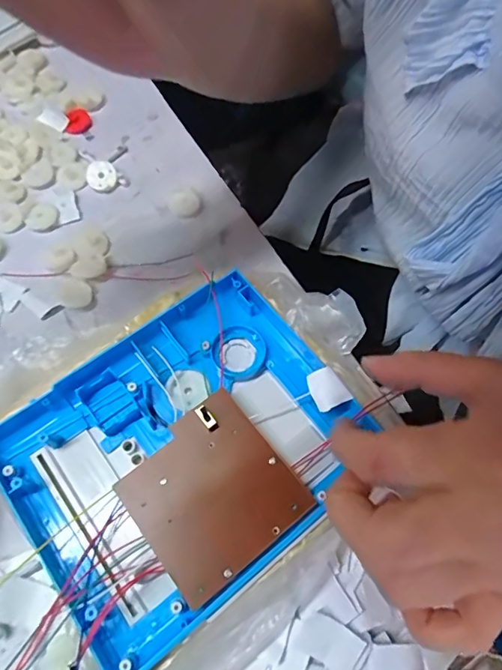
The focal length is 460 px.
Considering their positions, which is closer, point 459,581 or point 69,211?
point 459,581

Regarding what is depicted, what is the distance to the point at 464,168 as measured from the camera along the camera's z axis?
0.21 metres

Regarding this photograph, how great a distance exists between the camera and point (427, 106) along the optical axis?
0.22 metres

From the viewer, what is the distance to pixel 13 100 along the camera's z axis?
39.2 cm

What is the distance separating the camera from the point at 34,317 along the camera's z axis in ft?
1.00

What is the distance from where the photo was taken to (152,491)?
8.85 inches

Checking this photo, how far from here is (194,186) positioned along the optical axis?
351 mm

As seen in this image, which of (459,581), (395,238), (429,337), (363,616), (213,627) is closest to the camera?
(459,581)

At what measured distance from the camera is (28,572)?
0.785 feet

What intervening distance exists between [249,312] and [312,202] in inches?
8.18

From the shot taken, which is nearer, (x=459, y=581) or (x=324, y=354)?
(x=459, y=581)

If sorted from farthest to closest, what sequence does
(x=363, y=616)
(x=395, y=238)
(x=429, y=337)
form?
(x=429, y=337) → (x=395, y=238) → (x=363, y=616)

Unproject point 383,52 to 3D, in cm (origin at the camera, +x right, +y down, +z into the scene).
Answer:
(6.7, -14.3, 23.5)

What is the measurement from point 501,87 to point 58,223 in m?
0.28

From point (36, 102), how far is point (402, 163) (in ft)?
1.04

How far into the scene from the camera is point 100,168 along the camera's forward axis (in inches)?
13.84

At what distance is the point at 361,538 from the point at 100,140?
352mm

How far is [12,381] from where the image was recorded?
0.27 m

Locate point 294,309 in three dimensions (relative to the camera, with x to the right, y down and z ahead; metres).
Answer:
(0.025, -0.014, 0.267)

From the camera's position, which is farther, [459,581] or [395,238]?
[395,238]

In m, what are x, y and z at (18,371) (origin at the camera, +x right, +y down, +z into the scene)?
(-0.139, 0.022, 0.277)

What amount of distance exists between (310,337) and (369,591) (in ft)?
0.44

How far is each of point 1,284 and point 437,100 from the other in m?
0.28
